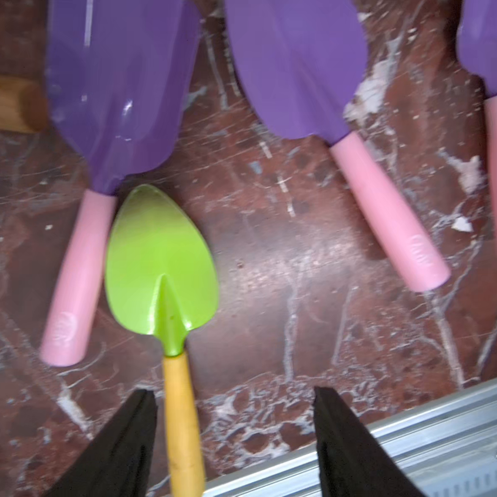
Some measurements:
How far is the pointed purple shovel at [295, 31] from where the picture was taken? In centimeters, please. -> 15.7 cm
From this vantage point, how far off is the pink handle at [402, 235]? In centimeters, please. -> 17.0 cm
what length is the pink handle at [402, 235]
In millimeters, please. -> 101 mm
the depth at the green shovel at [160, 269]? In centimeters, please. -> 18.8 cm
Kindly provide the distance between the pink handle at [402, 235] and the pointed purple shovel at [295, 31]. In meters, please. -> 0.126 m
